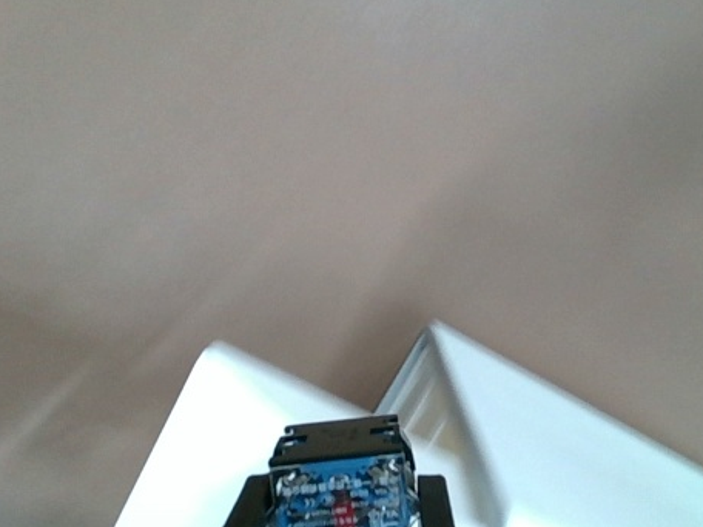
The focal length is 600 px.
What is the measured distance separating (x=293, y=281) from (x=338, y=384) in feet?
0.314

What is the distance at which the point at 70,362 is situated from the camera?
505 millimetres

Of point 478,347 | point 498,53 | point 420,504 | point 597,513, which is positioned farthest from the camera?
point 478,347

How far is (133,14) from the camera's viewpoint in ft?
1.485

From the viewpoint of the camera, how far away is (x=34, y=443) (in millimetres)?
519

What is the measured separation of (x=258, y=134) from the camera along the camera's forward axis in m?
0.466

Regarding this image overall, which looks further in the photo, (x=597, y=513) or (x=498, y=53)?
(x=498, y=53)

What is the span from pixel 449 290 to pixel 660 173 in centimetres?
18.9

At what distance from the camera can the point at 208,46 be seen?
17.90 inches

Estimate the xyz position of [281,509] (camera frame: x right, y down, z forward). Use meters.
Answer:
(-0.017, 0.059, 0.142)

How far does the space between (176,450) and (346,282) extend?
0.767 feet

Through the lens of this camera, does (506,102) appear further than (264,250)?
No

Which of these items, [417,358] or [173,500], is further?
[417,358]

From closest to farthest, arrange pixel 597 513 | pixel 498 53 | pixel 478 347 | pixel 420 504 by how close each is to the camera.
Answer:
1. pixel 420 504
2. pixel 597 513
3. pixel 498 53
4. pixel 478 347

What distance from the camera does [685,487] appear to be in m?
0.417

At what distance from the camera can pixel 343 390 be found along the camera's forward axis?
502mm

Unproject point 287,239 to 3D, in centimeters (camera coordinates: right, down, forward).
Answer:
(-5.0, -1.9, 48.0)

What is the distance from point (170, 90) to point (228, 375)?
27.7 cm

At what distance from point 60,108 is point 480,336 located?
14.67 inches

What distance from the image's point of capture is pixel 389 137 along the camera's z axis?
18.18 inches

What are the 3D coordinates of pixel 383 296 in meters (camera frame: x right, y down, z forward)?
(0.026, 0.027, 0.486)

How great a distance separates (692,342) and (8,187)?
568 mm

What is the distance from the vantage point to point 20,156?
1.557 feet
